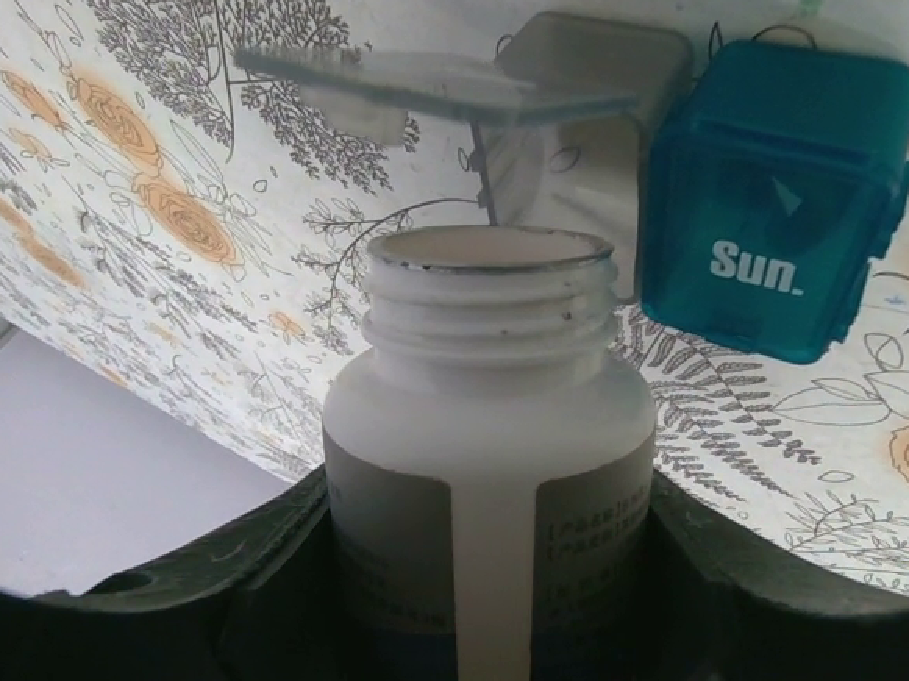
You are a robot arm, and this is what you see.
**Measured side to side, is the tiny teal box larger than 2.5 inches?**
no

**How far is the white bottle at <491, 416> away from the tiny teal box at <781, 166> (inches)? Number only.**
1.8

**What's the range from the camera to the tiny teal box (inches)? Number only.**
3.1

